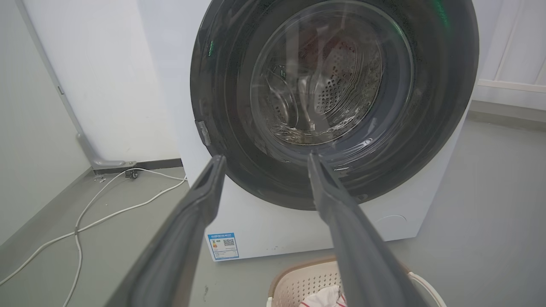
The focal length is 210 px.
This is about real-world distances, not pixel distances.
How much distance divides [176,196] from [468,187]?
1.232 metres

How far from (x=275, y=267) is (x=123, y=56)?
0.981 m

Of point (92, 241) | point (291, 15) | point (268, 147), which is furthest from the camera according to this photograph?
point (92, 241)

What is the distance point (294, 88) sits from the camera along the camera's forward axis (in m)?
0.431

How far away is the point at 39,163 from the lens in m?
0.816

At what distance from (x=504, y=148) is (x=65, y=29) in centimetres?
206.7

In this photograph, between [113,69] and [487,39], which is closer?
[487,39]

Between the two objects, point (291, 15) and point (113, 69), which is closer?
point (291, 15)

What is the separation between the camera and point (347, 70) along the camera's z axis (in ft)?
1.371

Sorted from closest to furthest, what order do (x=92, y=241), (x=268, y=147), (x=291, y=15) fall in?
(x=291, y=15) → (x=268, y=147) → (x=92, y=241)

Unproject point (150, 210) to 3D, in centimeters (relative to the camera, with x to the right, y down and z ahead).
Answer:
(-52.4, 27.6, 88.9)

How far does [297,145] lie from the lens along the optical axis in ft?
1.624

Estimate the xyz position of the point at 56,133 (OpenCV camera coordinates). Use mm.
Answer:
(-946, -57, 877)

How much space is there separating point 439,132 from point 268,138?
1.114ft

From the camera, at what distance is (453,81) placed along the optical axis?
1.174 feet

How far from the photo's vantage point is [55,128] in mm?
872

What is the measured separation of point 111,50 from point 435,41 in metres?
1.063

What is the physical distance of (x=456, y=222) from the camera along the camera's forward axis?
26.69 inches

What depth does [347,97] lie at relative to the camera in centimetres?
45.1

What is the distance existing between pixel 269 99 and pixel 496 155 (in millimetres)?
1232

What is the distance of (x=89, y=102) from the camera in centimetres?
93.1

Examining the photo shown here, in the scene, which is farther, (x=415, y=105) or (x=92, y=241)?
(x=92, y=241)

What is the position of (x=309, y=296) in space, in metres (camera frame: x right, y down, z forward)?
(0.088, 0.363, 0.496)
